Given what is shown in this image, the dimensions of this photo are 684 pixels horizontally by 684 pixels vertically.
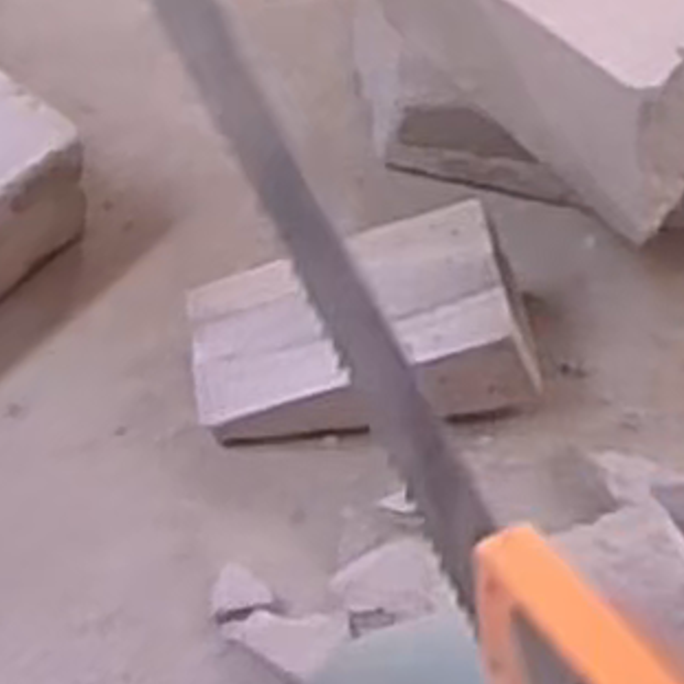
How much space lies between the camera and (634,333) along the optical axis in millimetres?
1075

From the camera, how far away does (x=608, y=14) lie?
94.7 cm

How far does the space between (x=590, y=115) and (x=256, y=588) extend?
1.104 feet

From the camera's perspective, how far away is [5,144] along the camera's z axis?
3.257 ft

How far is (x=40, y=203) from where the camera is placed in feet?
3.35

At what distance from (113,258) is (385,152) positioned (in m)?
0.20

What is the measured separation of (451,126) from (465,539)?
0.56m

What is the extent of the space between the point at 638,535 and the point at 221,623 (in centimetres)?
24.4

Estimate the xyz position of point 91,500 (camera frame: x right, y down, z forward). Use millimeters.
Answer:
(-150, 94, 973)

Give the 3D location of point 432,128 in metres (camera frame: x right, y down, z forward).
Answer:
(0.061, -0.144, 1.085)

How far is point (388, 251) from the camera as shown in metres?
0.98

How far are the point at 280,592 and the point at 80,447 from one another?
15.2 cm

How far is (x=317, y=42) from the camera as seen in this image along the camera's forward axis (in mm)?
1197

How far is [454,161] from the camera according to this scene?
1.11m

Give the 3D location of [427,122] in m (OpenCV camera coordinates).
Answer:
(0.058, -0.148, 1.081)

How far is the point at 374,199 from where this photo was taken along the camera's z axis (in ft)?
3.72

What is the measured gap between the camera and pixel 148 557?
0.96 meters

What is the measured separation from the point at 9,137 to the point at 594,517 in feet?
1.39
